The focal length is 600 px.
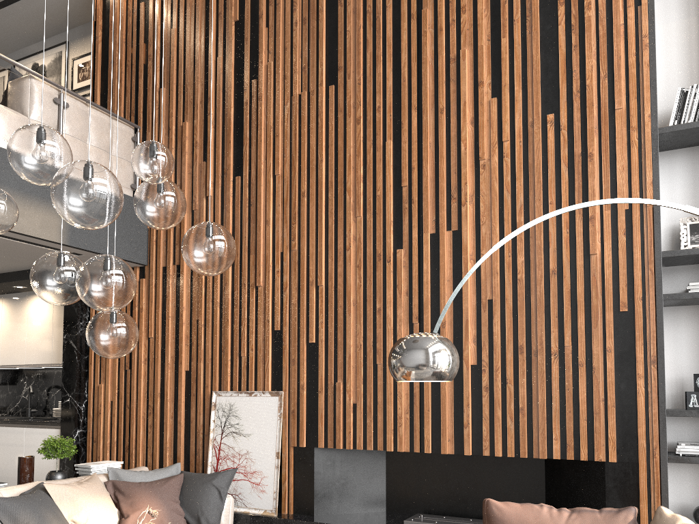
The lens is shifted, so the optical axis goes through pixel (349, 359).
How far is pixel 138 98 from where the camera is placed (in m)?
5.82

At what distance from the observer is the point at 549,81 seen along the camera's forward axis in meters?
4.09

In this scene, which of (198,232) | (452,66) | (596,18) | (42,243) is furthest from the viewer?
(42,243)

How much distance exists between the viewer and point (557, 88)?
160 inches

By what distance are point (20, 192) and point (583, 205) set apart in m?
4.03

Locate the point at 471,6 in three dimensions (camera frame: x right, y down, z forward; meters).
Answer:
(0.89, -2.57, 4.36)

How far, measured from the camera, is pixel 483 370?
13.7 feet

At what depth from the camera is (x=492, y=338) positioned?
417 centimetres

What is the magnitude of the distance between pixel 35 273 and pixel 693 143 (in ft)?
13.5

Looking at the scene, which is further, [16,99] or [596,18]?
[16,99]

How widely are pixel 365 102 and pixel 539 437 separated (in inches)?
114

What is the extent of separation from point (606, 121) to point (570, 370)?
1.63m

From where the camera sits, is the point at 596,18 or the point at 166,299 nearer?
the point at 596,18

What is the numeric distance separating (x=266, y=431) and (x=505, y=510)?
2.37 meters

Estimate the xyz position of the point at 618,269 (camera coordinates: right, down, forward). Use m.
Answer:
(1.72, -0.58, 3.83)

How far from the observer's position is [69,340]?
5.91m

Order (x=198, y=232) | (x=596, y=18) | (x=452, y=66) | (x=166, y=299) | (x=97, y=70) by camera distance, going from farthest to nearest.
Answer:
1. (x=97, y=70)
2. (x=166, y=299)
3. (x=452, y=66)
4. (x=596, y=18)
5. (x=198, y=232)

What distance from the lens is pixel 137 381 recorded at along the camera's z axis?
567 cm

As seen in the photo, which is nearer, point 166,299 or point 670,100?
point 670,100

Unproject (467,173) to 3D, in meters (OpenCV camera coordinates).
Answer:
(0.84, -1.33, 4.27)

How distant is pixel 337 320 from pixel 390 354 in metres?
2.10

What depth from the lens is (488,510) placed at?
3.08 meters

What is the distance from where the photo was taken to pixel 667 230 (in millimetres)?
4148
